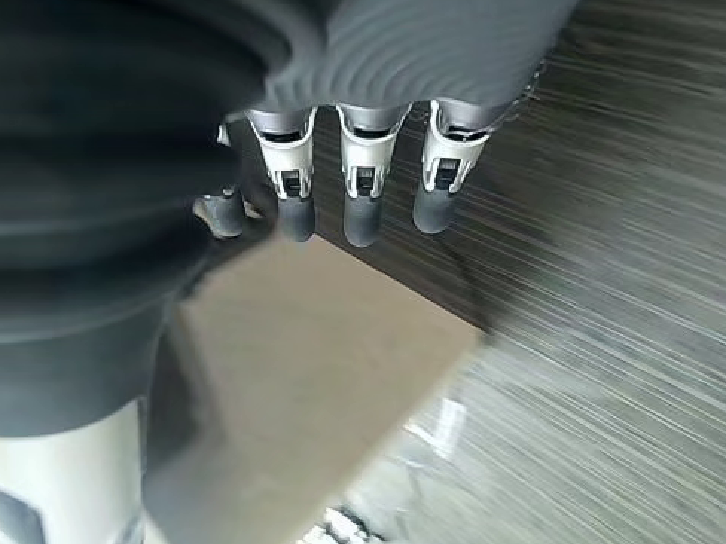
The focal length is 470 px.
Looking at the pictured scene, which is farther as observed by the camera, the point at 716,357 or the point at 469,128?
the point at 716,357

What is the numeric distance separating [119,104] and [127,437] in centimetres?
4.6

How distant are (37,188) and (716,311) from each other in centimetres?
86.0

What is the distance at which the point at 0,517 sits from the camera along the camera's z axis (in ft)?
0.183

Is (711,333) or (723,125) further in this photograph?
(711,333)

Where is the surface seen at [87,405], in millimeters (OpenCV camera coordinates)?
(-35, 17, 56)

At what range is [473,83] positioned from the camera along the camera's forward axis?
0.109 m

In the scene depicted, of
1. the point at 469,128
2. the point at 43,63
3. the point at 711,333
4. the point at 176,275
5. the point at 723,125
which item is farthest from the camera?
the point at 711,333

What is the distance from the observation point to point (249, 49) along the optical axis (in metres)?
0.064

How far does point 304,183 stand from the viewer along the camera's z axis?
0.176m

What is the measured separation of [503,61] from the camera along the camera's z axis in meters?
0.104

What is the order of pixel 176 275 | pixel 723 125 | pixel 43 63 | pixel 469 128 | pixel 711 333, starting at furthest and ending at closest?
pixel 711 333 > pixel 723 125 > pixel 469 128 > pixel 176 275 > pixel 43 63

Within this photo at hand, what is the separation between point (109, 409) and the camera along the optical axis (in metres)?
0.059

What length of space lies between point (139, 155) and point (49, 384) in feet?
0.094

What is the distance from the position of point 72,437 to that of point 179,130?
1.63 inches

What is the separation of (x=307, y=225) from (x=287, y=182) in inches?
1.04

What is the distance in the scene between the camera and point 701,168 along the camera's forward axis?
2.110 ft

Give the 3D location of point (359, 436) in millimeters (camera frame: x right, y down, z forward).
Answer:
(-7, 275, 776)

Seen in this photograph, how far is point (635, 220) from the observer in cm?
72.8

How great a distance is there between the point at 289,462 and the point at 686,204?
672mm

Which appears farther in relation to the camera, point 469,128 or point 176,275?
point 469,128

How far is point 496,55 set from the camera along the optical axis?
3.97 inches

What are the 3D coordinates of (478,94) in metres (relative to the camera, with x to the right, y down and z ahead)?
(0.026, -0.041, 0.115)
